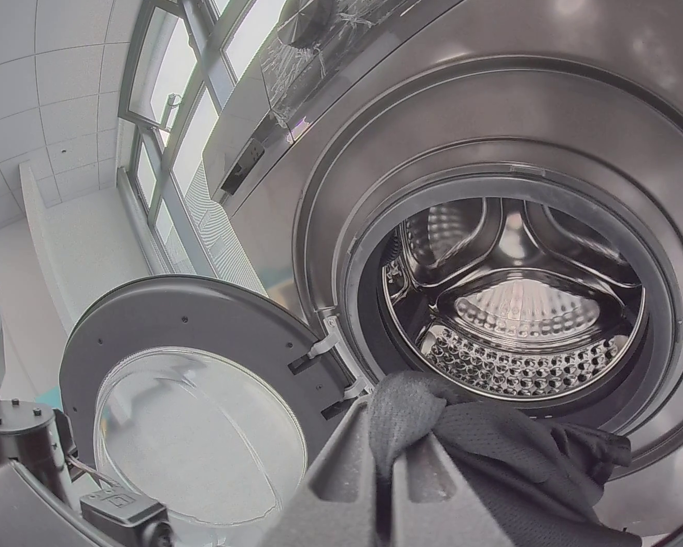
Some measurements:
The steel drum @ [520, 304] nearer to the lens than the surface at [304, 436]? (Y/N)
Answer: N.
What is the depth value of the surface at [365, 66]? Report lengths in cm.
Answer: 16.4cm.
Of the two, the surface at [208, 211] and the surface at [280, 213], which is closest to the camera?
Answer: The surface at [280, 213].
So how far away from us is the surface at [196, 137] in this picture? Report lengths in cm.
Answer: 184.7cm.
